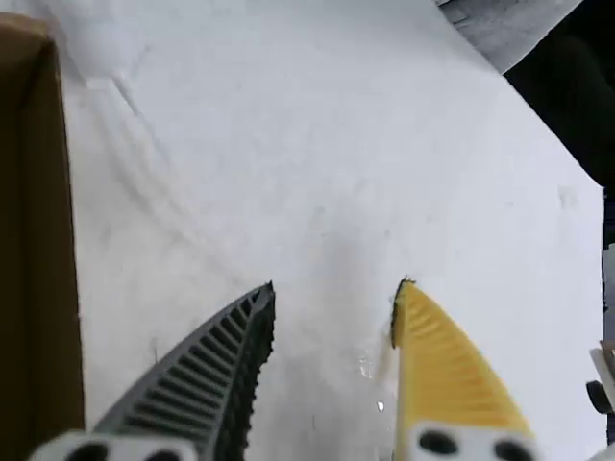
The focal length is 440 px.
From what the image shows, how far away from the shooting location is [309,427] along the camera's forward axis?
0.219 metres

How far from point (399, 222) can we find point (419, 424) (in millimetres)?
204

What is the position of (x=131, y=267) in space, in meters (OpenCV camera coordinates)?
(-0.065, 0.015, 0.169)

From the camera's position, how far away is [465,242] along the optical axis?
323 millimetres

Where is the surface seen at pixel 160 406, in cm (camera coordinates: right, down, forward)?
(-2.7, 3.5, 8.6)

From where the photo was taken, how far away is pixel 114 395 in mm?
161

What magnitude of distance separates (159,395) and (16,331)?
82 millimetres

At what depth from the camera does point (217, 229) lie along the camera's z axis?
0.193 metres

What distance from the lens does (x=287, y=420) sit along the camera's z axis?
0.210 m

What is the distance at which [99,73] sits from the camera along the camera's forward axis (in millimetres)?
166

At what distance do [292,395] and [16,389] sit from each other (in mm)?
118

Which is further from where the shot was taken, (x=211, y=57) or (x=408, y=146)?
(x=408, y=146)

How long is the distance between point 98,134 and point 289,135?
93 millimetres

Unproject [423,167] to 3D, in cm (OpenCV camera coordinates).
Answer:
(8.5, -4.1, 29.8)

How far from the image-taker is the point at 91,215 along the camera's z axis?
161 millimetres

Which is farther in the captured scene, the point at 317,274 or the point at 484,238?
the point at 484,238

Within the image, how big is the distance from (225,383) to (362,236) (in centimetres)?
17.1

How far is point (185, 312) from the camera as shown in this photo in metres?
0.181

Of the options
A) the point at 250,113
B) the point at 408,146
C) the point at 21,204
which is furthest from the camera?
the point at 408,146

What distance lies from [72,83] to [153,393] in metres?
0.123

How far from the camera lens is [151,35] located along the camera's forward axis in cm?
18.0

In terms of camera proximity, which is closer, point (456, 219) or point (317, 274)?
point (317, 274)

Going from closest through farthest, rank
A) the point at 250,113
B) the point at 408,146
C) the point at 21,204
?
1. the point at 21,204
2. the point at 250,113
3. the point at 408,146
